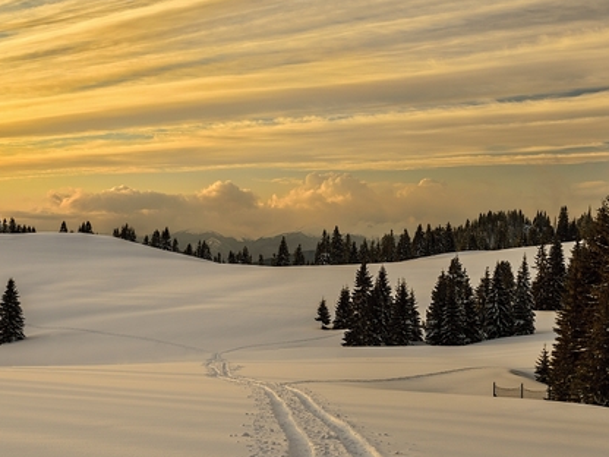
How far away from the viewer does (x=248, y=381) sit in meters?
34.1

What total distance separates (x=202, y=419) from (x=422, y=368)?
28.4m

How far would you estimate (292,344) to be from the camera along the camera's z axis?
6969 cm

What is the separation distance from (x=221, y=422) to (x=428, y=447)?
587cm

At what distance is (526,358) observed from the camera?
51.5 meters

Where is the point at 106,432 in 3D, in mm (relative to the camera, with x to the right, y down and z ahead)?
(-4610, 4750, 14407)

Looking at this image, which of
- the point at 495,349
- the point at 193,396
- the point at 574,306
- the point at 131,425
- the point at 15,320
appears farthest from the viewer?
the point at 15,320

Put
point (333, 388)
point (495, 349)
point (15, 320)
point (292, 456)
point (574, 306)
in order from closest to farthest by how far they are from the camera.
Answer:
point (292, 456)
point (333, 388)
point (574, 306)
point (495, 349)
point (15, 320)

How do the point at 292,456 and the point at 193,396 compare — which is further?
the point at 193,396

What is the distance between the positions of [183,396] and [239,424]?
706 cm

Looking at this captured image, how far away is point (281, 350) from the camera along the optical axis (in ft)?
199

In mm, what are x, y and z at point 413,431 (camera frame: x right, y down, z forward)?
(2964, 5525, 16890)

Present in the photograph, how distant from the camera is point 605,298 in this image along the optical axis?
110ft

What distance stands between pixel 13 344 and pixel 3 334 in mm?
4028

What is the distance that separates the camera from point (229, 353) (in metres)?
60.1

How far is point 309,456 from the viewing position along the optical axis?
43.7 ft

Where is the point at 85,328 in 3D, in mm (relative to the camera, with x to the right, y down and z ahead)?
(-26755, 12296, 76250)

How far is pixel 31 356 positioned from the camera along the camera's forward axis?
6389 cm

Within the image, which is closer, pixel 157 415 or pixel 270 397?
pixel 157 415

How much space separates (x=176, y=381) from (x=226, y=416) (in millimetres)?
12818

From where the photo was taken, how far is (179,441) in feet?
45.6

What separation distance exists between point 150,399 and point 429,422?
9.72 metres
